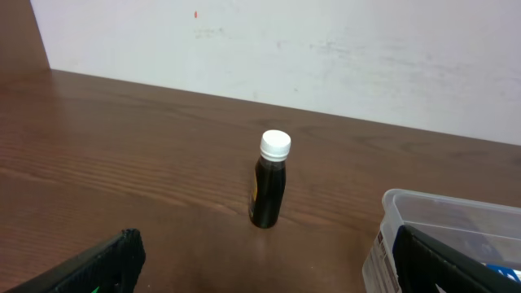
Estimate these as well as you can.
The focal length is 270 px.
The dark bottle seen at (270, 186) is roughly 3.4cm across.
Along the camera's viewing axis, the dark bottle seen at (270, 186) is 27.7cm out.
